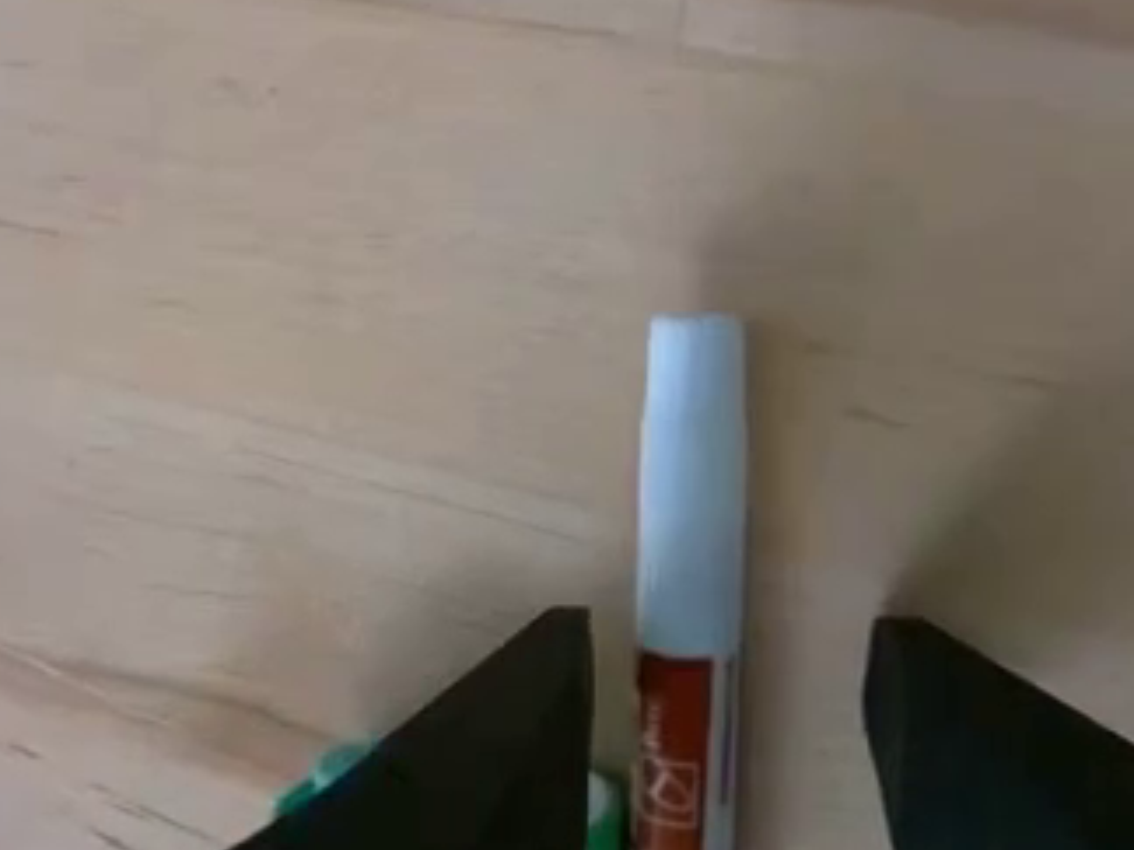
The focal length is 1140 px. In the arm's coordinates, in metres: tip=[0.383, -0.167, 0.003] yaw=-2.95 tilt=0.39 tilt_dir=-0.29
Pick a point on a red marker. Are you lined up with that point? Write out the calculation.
Red marker: pixel (687, 708)
Where the gripper would land: (756, 673)
Error right in the picture: about -0.003 m
Error up in the picture: about 0.000 m
Picture right, in the arm's axes = (cos(yaw), sin(yaw)) = (cos(-2.95), sin(-2.95)) = (-0.982, -0.190)
Picture up, in the arm's axes = (-sin(yaw), cos(yaw)) = (0.190, -0.982)
Move = error right * picture right + error up * picture up = -0.003 * (-0.982, -0.190) + 0.000 * (0.190, -0.982) = (0.003, 0.001) m
Goal = tip + move = (0.383, -0.167) + (0.003, 0.001) = (0.386, -0.166) m
Distance to move = sqrt(0.003^2 + 0.001^2) = 0.003 m
Lined up (within 0.02 m)? 0.003 < 0.02, so yes
